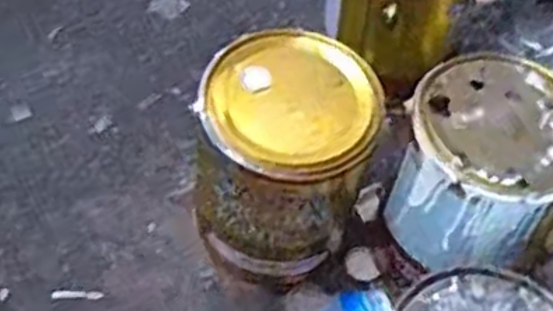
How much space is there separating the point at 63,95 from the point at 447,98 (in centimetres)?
47.9

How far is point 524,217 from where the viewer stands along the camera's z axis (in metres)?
0.77

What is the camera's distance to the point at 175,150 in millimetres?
1004

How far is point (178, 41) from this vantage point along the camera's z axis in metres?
1.12

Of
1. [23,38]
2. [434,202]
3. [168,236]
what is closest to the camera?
[434,202]

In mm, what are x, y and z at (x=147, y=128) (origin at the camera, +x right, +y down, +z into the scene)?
(-149, -32, 1038)

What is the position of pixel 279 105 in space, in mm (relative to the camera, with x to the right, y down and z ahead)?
(2, -44, 801)

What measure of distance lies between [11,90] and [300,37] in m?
0.41

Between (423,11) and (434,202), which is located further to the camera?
(423,11)

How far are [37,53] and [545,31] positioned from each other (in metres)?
0.62

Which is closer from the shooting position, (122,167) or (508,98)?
(508,98)

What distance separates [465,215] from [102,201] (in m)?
0.40

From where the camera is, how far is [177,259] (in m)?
0.91

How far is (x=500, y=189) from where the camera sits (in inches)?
29.95

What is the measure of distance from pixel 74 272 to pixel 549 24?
0.63 m

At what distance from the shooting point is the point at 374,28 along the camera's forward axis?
954 millimetres

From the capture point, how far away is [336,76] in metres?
0.81

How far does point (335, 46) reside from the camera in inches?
31.97

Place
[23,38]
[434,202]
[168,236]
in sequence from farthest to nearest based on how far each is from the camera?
[23,38]
[168,236]
[434,202]

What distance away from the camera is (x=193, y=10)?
1.14 m

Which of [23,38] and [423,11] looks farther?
[23,38]

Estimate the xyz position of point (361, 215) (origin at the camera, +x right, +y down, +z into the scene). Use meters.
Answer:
(0.093, 0.064, 0.990)

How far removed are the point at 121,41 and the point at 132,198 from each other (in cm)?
24.4
